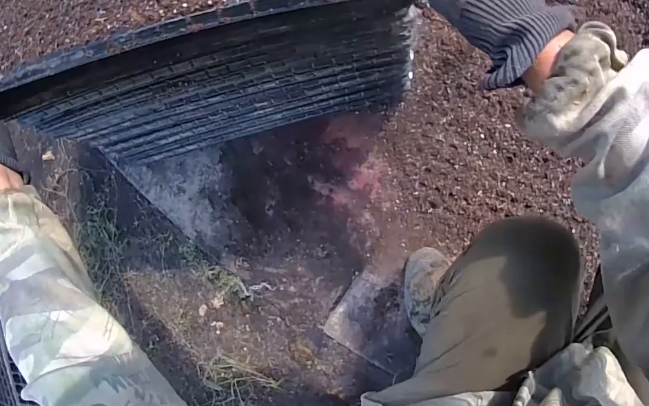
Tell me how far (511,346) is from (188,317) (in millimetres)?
643

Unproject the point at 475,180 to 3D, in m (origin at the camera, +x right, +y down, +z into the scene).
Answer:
(0.247, -0.034, 0.664)

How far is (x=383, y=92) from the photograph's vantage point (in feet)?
2.135

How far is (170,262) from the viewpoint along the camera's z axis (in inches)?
31.64

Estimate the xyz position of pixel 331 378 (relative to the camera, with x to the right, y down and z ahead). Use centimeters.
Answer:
(0.0, 32.3, 74.0)

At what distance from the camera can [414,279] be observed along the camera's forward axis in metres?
0.656

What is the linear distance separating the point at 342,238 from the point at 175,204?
337 millimetres

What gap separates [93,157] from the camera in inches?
32.92

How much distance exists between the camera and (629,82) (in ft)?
0.556

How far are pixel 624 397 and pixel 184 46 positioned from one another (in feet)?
1.754

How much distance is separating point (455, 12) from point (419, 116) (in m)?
0.474

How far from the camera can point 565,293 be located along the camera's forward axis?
319 mm

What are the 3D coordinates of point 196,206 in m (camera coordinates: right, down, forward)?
(-0.244, 0.010, 0.783)

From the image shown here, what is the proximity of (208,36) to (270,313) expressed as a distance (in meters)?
0.550

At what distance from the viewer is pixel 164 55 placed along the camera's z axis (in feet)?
1.105

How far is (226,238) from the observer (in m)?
0.770

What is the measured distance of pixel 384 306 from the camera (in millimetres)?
711
